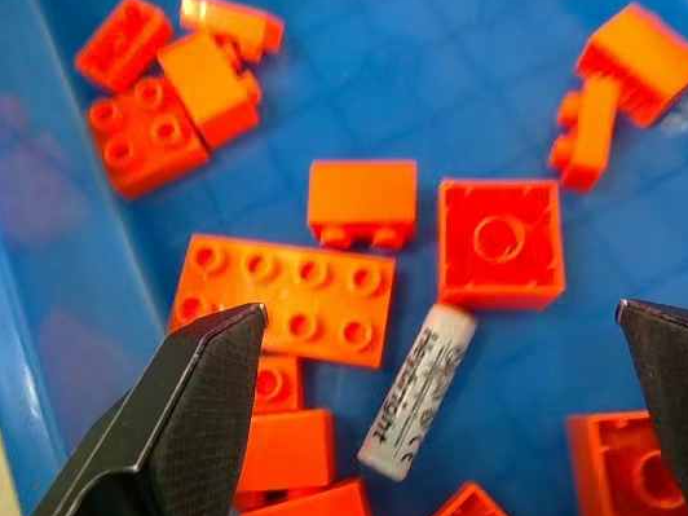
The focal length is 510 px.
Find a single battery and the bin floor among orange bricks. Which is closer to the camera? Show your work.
Single battery: at (414, 391), depth ≈ 13.3 cm
Bin floor among orange bricks: at (258, 126), depth ≈ 17.1 cm
Depths: 13.3 < 17.1
Closer: single battery
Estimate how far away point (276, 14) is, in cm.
18.4
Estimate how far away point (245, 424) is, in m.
0.089
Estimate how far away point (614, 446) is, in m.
0.117
